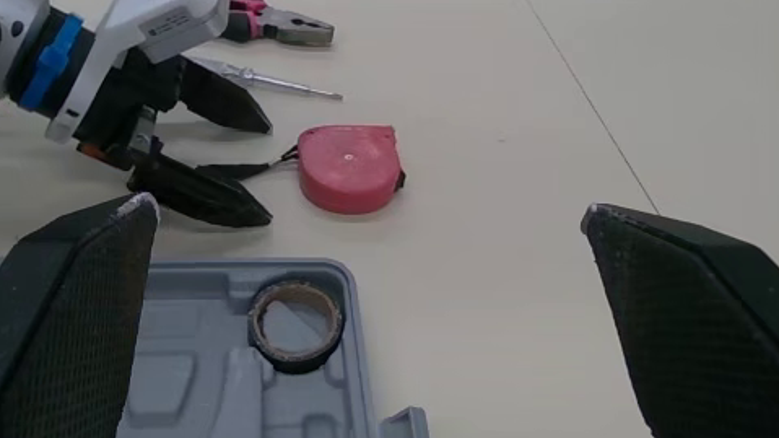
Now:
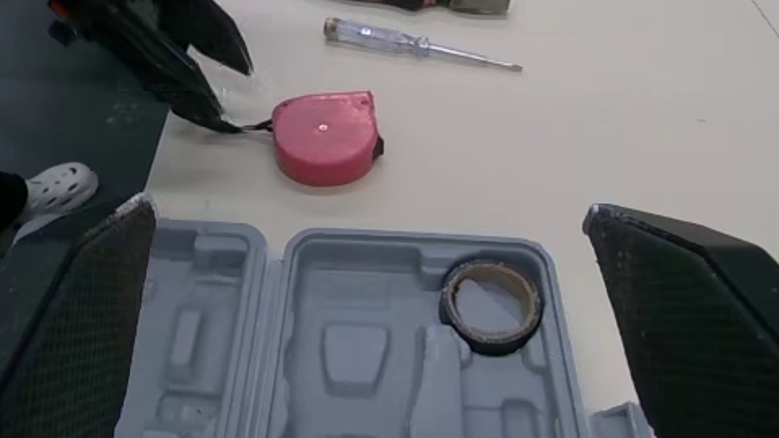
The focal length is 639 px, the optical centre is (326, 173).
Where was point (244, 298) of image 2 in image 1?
hidden
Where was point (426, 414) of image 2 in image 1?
[225, 437]
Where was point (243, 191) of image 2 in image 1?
hidden
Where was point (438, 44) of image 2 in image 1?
[262, 75]
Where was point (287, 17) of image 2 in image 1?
hidden
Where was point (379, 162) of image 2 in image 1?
hidden
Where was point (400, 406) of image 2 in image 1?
[203, 431]
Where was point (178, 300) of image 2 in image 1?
out of view
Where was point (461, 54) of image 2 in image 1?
[287, 85]
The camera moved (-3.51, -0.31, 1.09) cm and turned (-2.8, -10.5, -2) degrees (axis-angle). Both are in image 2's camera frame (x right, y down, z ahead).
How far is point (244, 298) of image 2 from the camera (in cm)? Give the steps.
Match in image 1: hidden, so can't triangulate
Depth by eye ≈ 27.0 cm
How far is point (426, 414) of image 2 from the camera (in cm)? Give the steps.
Match in image 1: (225, 437)
Lens distortion: small
Without the rotation = (225, 437) rotated by (2.8, 10.5, 2) degrees = (335, 396)
Disparity in x = 335 - 426 = -91 px
Pixels from centre = 335 - 326 = 9 px
Depth = (focal length * move right - pixels from centre * move ahead) / disparity = (639 * (-3.51) - 9 * 1.09) / (-91) = (-2242.89 - 9.81) / (-91) = -2252.7 / (-91) = 24.8 cm
